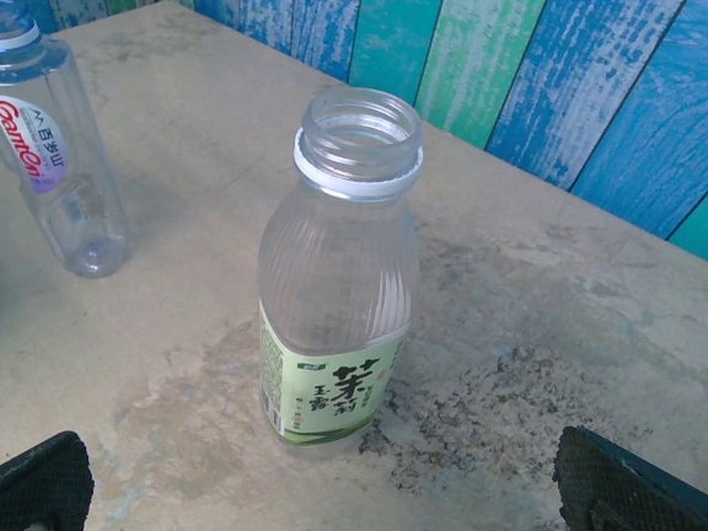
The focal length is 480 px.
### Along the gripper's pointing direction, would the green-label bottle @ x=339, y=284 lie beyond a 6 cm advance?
Yes

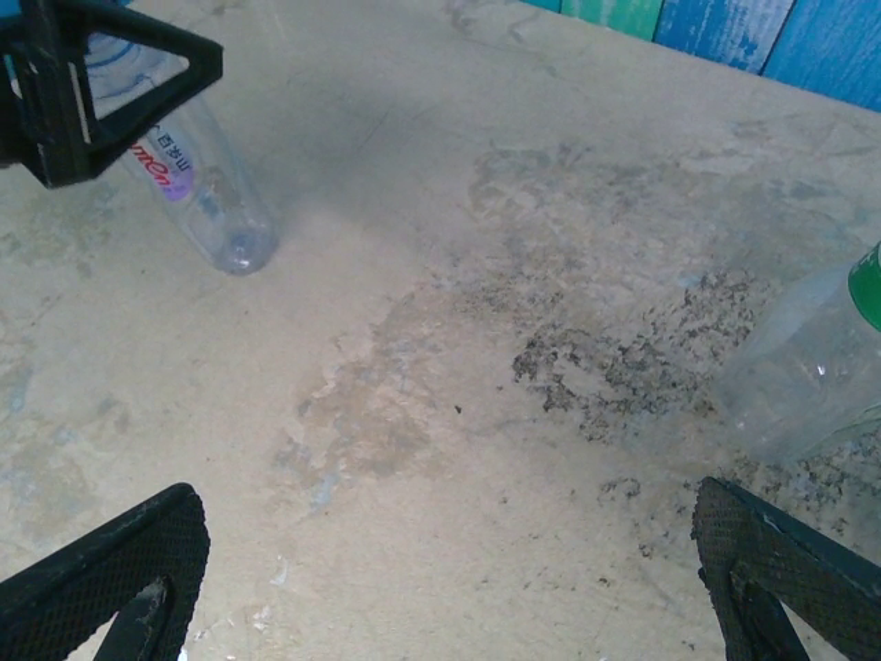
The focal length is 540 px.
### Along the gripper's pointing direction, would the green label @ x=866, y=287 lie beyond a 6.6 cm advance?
Yes

